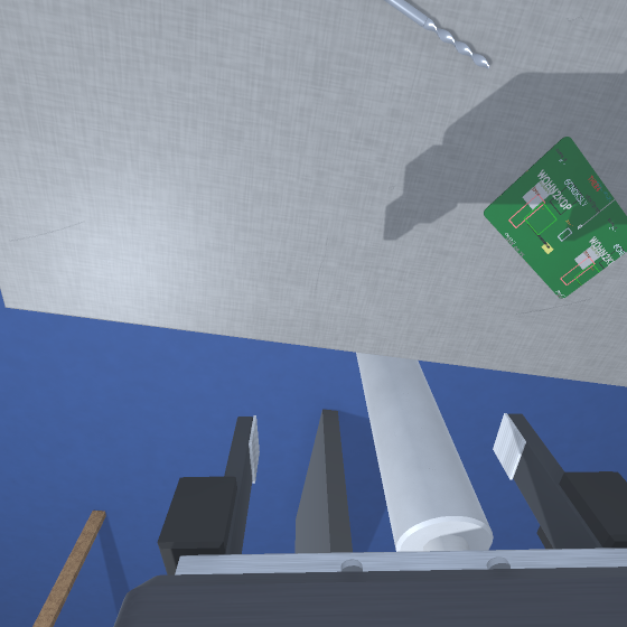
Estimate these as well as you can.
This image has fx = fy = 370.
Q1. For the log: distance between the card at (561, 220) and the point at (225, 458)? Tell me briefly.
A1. Between the card at (561, 220) and the point at (225, 458), the distance is 150.1 centimeters.

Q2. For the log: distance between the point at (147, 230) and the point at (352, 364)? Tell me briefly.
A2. Between the point at (147, 230) and the point at (352, 364), the distance is 109.8 centimeters.

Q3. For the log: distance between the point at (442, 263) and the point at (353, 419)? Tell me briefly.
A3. Between the point at (442, 263) and the point at (353, 419), the distance is 124.2 centimeters.

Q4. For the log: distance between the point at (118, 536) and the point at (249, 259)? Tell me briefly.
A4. Between the point at (118, 536) and the point at (249, 259), the distance is 204.7 centimeters.

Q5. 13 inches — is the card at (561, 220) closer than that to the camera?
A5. Yes

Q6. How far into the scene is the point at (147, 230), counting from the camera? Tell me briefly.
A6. From the lens, the point at (147, 230) is about 21.4 centimeters away.

